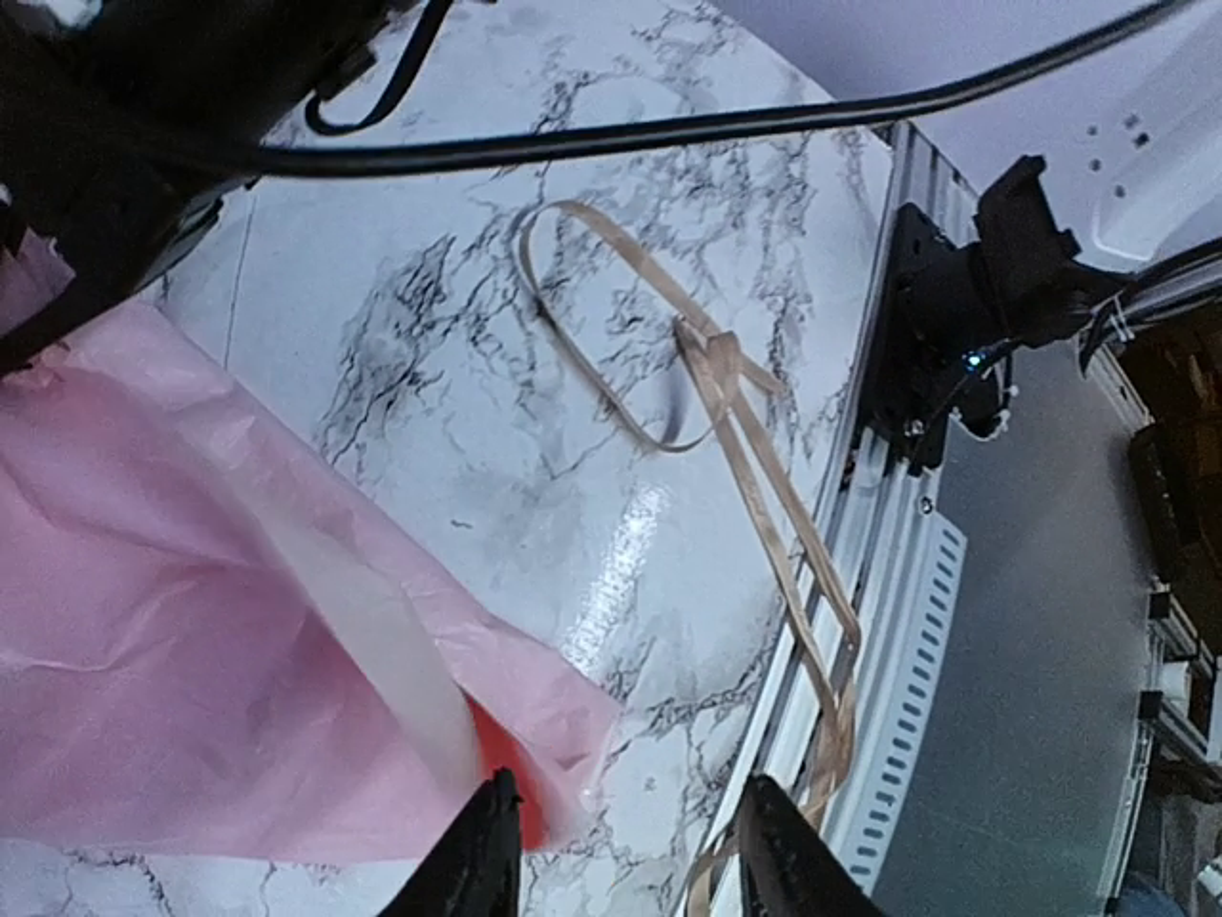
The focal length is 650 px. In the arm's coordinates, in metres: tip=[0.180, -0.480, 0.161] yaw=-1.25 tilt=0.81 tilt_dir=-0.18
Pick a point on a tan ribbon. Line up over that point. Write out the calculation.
Tan ribbon: at (715, 362)
Going straight down, the gripper lands at: (464, 717)
Error right in the picture ≈ 0.117 m
Error up in the picture ≈ 0.154 m
Picture right, in the arm's axes = (cos(yaw), sin(yaw)) = (cos(-1.25), sin(-1.25)) = (0.315, -0.949)
Picture up, in the arm's axes = (-sin(yaw), cos(yaw)) = (0.949, 0.315)
Move = error right × picture right + error up × picture up = 0.117 × (0.315, -0.949) + 0.154 × (0.949, 0.315) = (0.183, -0.063) m
Target = tip + move = (0.180, -0.480) + (0.183, -0.063) = (0.363, -0.543) m
Length of the move = √(0.183² + (-0.063)²) = 0.194 m
Lined up before the move (within 0.02 m)? 0.194 ≥ 0.02, so no
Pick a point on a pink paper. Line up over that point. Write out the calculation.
Pink paper: at (188, 711)
Going straight down, the gripper lands at: (464, 717)
Error right in the picture ≈ -0.095 m
Error up in the picture ≈ -0.003 m
Picture right, in the arm's axes = (cos(yaw), sin(yaw)) = (cos(-1.25), sin(-1.25)) = (0.315, -0.949)
Picture up, in the arm's axes = (-sin(yaw), cos(yaw)) = (0.949, 0.315)
Move = error right × picture right + error up × picture up = -0.095 × (0.315, -0.949) + (-0.003) × (0.949, 0.315) = (-0.033, 0.089) m
Target = tip + move = (0.180, -0.480) + (-0.033, 0.089) = (0.147, -0.391) m
Length of the move = √((-0.033)² + 0.089²) = 0.095 m
Lined up before the move (within 0.02 m)? 0.095 ≥ 0.02, so no
